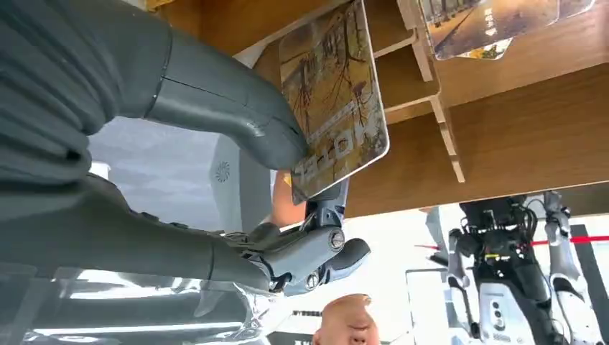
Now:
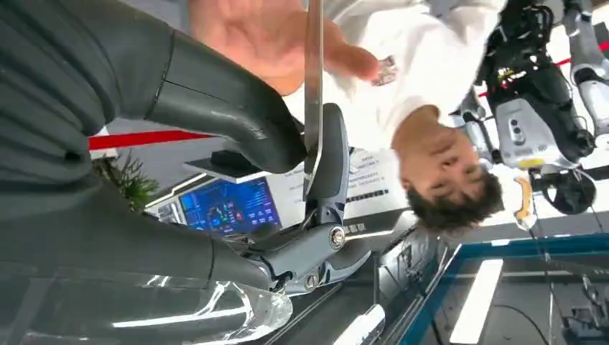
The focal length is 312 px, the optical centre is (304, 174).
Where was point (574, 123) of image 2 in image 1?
[552, 325]
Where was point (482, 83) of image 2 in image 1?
[470, 255]
